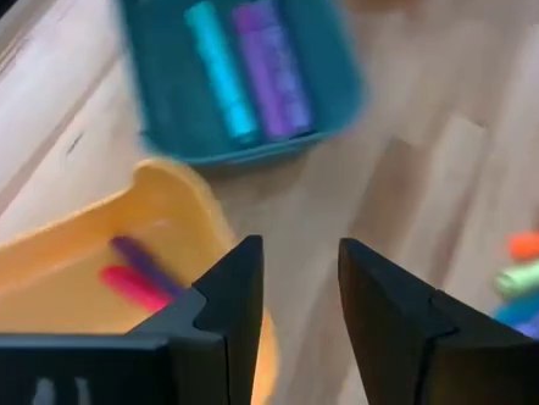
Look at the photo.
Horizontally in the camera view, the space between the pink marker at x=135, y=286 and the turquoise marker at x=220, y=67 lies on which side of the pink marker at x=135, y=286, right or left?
right
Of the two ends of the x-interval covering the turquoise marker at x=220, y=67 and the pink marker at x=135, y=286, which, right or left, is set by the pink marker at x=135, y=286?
left
